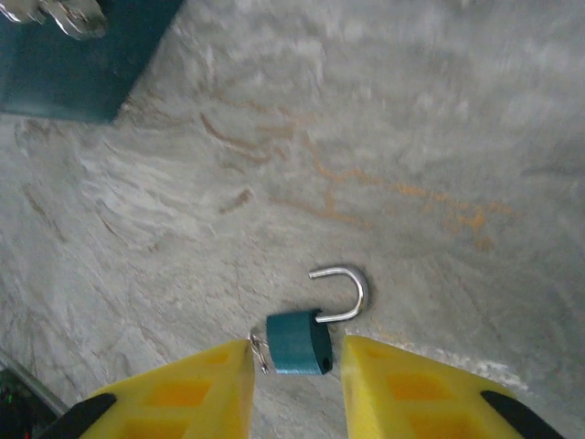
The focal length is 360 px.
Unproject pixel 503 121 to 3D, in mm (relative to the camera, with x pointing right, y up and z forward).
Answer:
(58, 27, 98)

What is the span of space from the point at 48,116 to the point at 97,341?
7.02 inches

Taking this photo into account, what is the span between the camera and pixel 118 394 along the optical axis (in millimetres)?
64

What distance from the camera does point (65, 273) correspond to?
31.7 centimetres

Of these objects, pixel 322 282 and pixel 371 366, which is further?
pixel 322 282

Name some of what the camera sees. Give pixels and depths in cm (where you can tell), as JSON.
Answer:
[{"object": "small metal key ring", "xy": [260, 351]}, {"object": "tiny teal padlock", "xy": [297, 341], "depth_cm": 13.5}]

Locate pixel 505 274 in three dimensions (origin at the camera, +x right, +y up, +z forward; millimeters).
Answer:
(60, -16, 101)

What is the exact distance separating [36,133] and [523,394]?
1.339 feet

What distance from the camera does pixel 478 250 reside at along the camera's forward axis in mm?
105

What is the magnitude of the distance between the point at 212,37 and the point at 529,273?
0.162 m

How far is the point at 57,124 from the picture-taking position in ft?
0.982

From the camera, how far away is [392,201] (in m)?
0.120

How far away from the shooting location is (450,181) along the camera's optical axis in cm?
10.8

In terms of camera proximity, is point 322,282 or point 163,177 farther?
point 163,177

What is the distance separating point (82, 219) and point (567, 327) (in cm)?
30.7

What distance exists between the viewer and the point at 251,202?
16.2 centimetres

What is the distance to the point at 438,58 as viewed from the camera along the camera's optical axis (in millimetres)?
107

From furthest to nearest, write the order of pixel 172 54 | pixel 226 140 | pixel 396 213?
pixel 172 54
pixel 226 140
pixel 396 213
